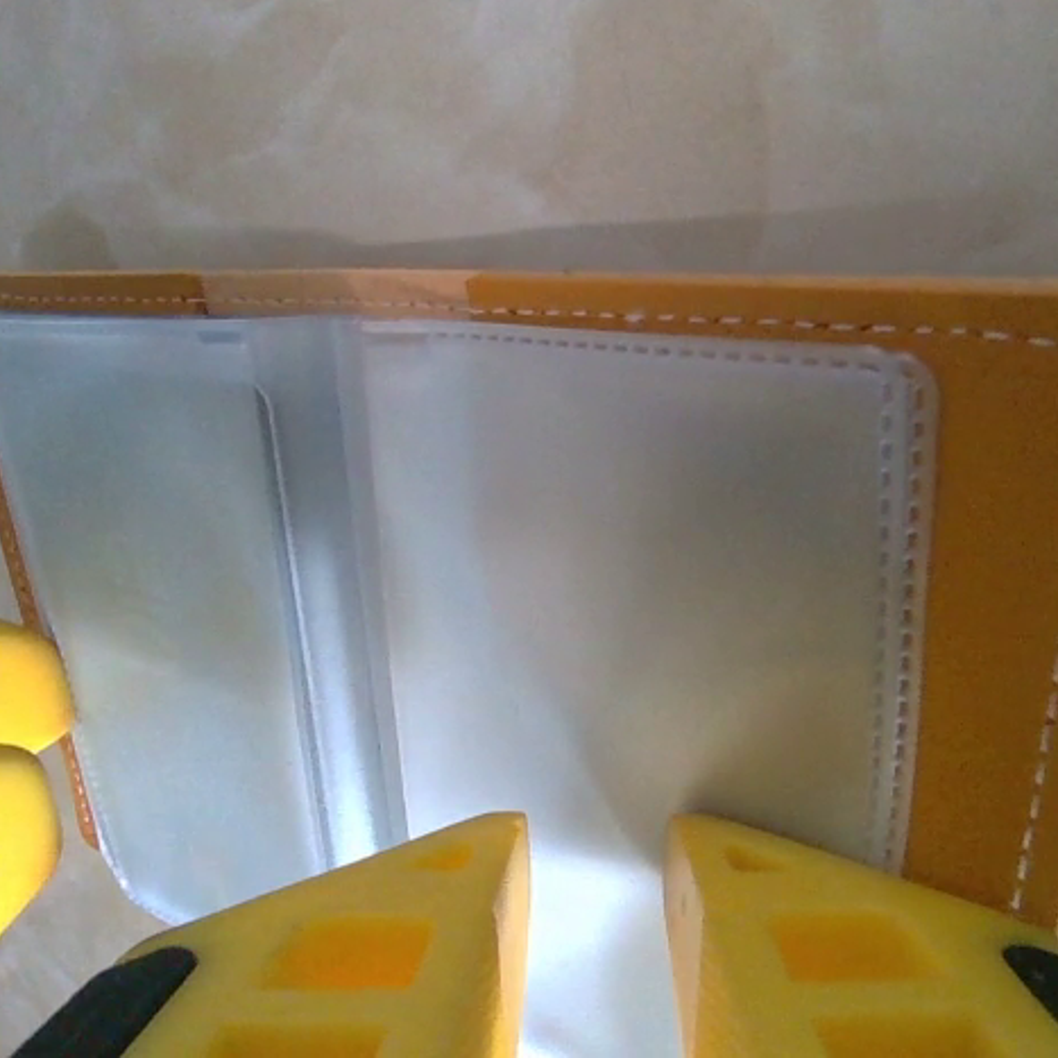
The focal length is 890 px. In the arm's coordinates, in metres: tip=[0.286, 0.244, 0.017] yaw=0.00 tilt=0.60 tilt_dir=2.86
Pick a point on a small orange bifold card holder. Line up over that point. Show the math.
Small orange bifold card holder: pixel (753, 549)
Spot straight below the gripper: (608, 858)
Offset right in the image ~ 0.015 m
Offset up in the image ~ 0.037 m
Image right, in the arm's axes = (cos(yaw), sin(yaw)) = (cos(0.00), sin(0.00)) = (1.000, 0.000)
Image up, in the arm's axes = (-sin(yaw), cos(yaw)) = (0.000, 1.000)
Move = offset right * image right + offset up * image up = 0.015 * (1.000, 0.000) + 0.037 * (0.000, 1.000) = (0.015, 0.037) m
Target = tip + move = (0.286, 0.244) + (0.015, 0.037) = (0.301, 0.281) m
Distance to move = sqrt(0.015**2 + 0.037**2) = 0.040 m
Lined up already (within 0.02 m)? 0.040 >= 0.02, so no
